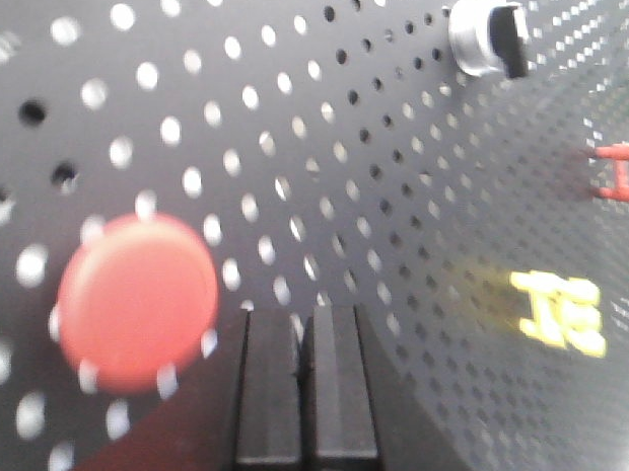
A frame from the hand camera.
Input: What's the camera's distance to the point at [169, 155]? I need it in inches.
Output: ~5.8in
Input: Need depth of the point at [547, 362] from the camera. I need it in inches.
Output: ~13.4in
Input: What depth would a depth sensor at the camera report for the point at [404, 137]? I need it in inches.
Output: ~8.6in
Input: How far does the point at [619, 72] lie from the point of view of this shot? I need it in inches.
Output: ~16.1in
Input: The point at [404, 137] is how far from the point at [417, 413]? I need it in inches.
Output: ~6.3in
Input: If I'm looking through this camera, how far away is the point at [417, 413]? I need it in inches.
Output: ~3.1in
